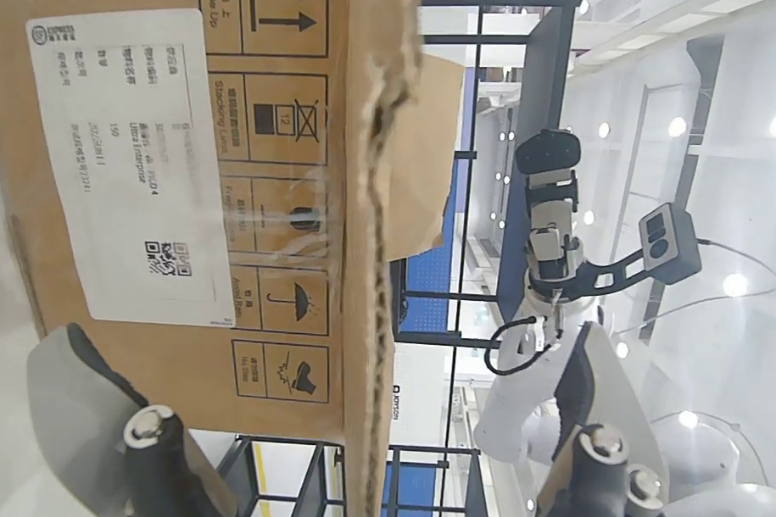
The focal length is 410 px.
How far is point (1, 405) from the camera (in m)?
0.177
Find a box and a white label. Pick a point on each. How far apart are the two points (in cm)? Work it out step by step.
Box: at (199, 64), depth ≈ 14.8 cm
White label: at (120, 83), depth ≈ 15.2 cm
Gap across the image ≈ 3.4 cm
Depth gap = 15.2 - 14.8 = 0.4 cm
Distance = √(gap across the image² + depth gap²) = √(3.4² + 0.4²) = 3.4 cm
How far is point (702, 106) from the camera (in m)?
4.037
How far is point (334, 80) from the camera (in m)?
0.149
